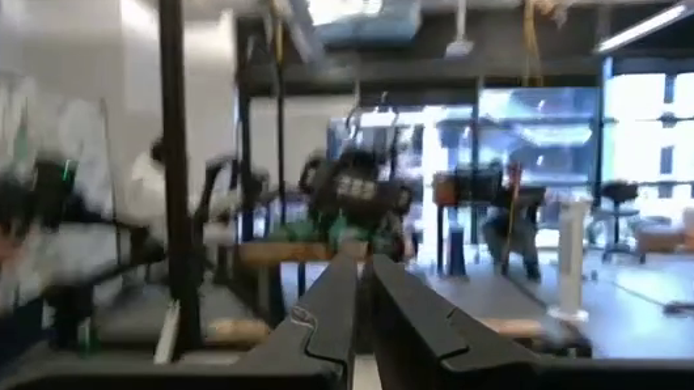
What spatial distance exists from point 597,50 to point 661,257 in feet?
7.202

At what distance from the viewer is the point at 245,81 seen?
3425 mm

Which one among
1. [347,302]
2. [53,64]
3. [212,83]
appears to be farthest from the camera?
[212,83]

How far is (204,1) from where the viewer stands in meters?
3.392

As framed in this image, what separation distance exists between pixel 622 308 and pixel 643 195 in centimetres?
144.8

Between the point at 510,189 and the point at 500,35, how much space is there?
1.569 m

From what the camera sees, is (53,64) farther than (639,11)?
No

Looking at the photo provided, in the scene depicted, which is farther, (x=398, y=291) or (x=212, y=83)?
(x=212, y=83)

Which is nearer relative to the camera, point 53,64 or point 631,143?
point 53,64

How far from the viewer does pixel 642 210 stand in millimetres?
4442

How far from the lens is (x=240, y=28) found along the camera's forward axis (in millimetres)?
3455

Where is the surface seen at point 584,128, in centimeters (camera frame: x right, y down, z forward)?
(242.5, -67.4, 449.3)

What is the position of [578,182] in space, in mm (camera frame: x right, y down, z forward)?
(2354, -125, 4471)

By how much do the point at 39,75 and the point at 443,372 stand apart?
3562 millimetres

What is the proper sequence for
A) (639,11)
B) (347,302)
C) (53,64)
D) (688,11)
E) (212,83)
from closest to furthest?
1. (347,302)
2. (53,64)
3. (212,83)
4. (688,11)
5. (639,11)

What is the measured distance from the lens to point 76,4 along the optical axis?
2.837 meters

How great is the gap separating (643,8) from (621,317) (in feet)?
10.156

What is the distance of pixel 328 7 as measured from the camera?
397.7cm

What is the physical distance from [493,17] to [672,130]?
2.124m

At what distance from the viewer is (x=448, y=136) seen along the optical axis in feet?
14.664

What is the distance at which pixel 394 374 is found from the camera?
3.36 inches

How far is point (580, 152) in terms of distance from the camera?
448.6 cm

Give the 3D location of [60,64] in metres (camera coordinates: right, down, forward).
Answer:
(-1.942, -0.884, 2.826)
